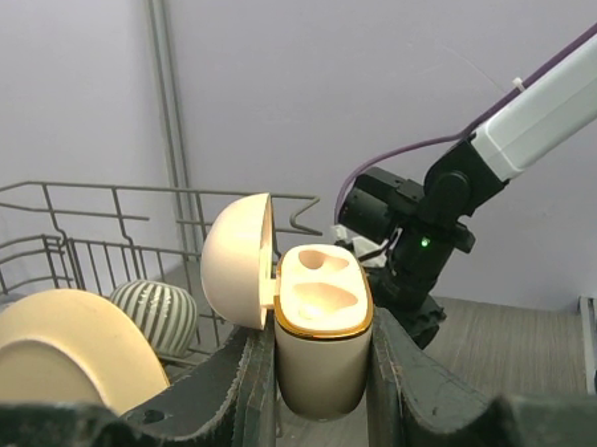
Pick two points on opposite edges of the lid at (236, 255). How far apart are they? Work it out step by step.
True size ~ 2.9 cm
Opposite edges: (235, 202), (238, 324)
Size in the image = sqrt((238 - 235)**2 + (324 - 202)**2) = 122 px
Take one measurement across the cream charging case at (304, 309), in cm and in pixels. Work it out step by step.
True size ~ 5.2 cm
Opposite edges: (227, 209), (364, 387)
Size in the image = sqrt((364 - 227)**2 + (387 - 209)**2) = 225 px
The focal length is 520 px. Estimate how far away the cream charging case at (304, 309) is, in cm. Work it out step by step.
Distance from the camera = focal length * true size / size in the image = 520 * 5.2 / 225 = 12.0 cm
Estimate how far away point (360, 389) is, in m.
0.120
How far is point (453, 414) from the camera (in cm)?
7.3
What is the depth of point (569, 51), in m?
0.430
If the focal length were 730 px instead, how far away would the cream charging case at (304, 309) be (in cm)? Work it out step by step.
Distance from the camera = focal length * true size / size in the image = 730 * 5.2 / 225 = 16.9 cm
